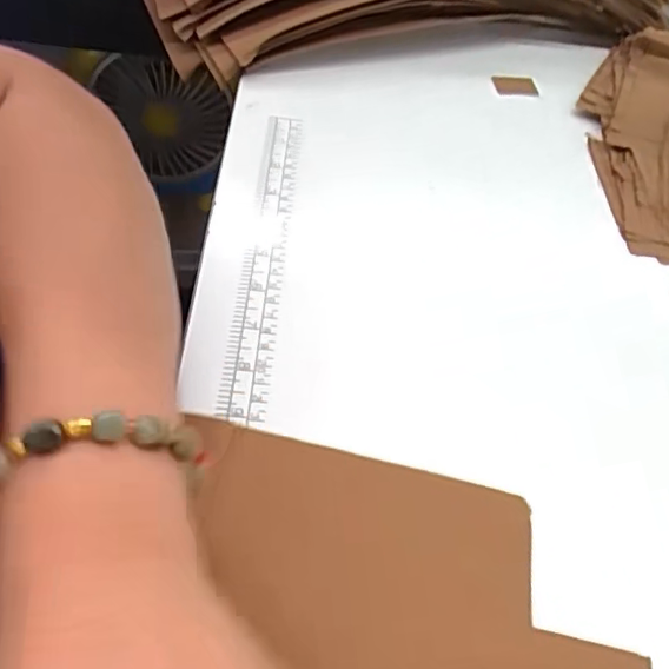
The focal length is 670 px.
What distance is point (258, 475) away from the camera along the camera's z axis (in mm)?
290

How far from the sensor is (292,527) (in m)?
0.28

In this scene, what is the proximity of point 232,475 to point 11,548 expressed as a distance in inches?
4.32

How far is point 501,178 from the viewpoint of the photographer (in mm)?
456

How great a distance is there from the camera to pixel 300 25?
1.517 ft

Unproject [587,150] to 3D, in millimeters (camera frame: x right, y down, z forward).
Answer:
(176, -129, 460)

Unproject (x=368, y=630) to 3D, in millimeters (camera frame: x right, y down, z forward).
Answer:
(13, 114, 264)

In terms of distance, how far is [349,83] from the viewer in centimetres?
47.2

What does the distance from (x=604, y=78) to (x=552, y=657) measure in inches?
16.16

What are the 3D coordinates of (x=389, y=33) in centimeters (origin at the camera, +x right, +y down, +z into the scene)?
(4.1, -22.6, 49.0)

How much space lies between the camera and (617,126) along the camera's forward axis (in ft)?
1.52

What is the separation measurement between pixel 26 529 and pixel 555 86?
18.60 inches

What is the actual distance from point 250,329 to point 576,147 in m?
0.28

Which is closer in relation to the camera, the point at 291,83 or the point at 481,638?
the point at 481,638

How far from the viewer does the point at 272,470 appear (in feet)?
0.96

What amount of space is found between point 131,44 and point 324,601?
52.4 cm

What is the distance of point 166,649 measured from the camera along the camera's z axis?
17.2 centimetres

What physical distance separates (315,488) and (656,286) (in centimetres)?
24.3

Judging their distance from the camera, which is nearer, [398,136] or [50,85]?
[50,85]

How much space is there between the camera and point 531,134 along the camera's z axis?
18.42 inches
